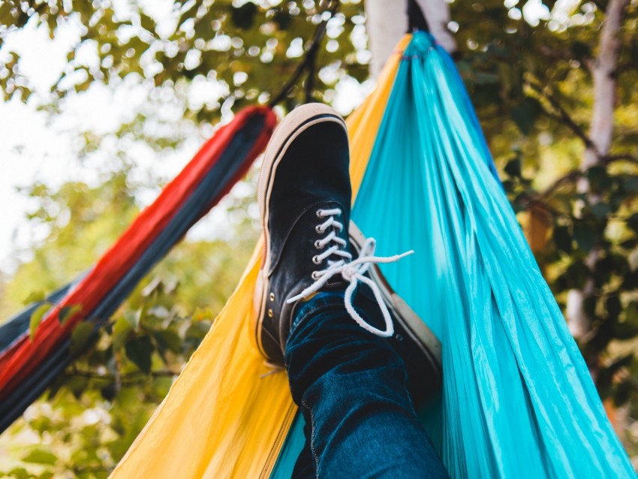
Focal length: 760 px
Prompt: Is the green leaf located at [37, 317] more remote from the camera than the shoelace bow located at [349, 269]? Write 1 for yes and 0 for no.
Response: 1

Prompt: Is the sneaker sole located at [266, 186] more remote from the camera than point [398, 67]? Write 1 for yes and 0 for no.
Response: 0

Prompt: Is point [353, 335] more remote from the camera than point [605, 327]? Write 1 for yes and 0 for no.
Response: 0

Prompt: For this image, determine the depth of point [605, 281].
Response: Roughly 45 inches

